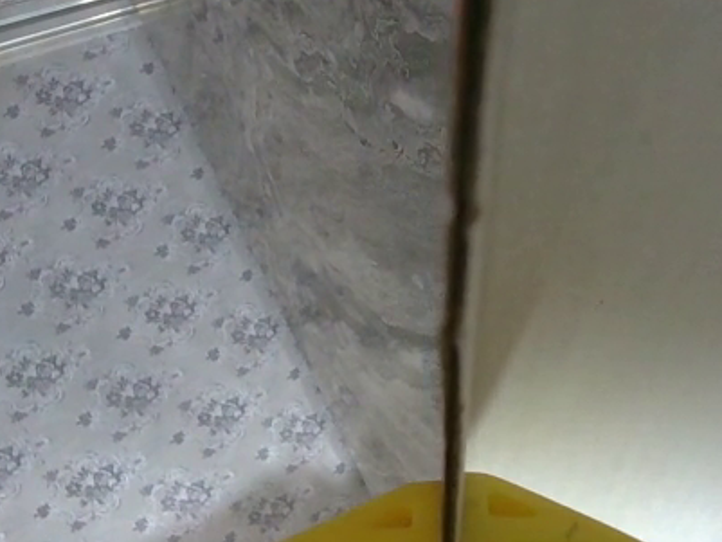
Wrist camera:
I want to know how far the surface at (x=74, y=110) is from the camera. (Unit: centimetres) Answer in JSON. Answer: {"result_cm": 70.9}
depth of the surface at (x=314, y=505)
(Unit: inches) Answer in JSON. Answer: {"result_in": 30.3}
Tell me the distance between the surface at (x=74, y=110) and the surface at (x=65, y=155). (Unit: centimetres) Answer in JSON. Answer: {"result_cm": 4.5}
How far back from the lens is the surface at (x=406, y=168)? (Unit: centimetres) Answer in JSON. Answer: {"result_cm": 34.1}
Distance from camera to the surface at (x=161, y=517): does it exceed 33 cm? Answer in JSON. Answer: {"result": true}
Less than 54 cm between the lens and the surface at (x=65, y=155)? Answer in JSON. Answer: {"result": false}
